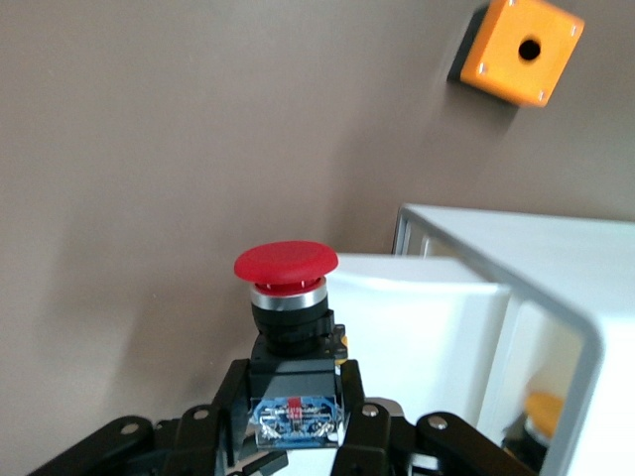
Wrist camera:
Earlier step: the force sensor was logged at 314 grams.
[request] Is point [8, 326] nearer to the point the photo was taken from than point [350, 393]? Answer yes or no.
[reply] no
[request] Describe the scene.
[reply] A black gripper holds a red mushroom-head push button above a plain greyish-brown surface. An orange box with a round hole lies at the upper right, and a white bin is on the right. A blurry orange-topped item shows near the bottom right.
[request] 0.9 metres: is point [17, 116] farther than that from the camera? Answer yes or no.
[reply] no
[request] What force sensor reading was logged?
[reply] The force sensor reading was 314 grams.
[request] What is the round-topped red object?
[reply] A mushroom-head push button
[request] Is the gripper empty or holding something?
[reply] Holding something
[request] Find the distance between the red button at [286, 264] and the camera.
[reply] about 0.140 metres
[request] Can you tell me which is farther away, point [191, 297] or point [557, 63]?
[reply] point [191, 297]
